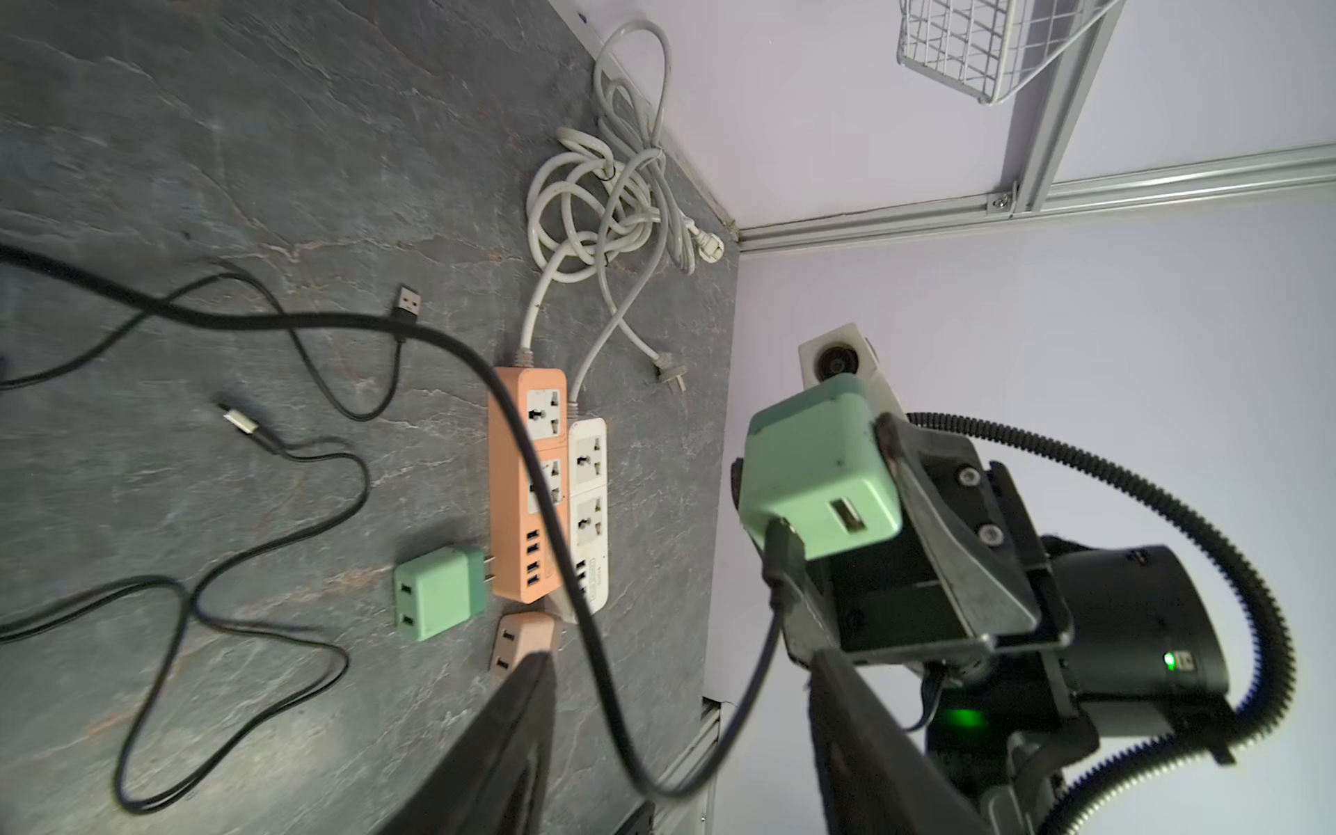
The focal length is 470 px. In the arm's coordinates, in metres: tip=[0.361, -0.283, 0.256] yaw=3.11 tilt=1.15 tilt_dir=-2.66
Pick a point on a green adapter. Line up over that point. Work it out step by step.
Green adapter: pixel (814, 467)
Where the gripper would land: (189, 538)
Gap right in the image: about 0.038 m
Gap up in the image: about 0.037 m
Image right, in the arm's axes = (cos(yaw), sin(yaw)) = (cos(3.11), sin(3.11)) = (-1.000, 0.032)
Image up, in the arm's axes = (-sin(yaw), cos(yaw)) = (-0.032, -1.000)
Move = gap right * image right + gap up * image up = 0.038 * (-1.000, 0.032) + 0.037 * (-0.032, -1.000) = (-0.039, -0.036) m
Target = tip + move = (0.361, -0.283) + (-0.039, -0.036) = (0.322, -0.319) m
Length of the move = sqrt((-0.039)^2 + (-0.036)^2) = 0.053 m
Lined up to begin with (within 0.02 m)? 0.053 >= 0.02, so no
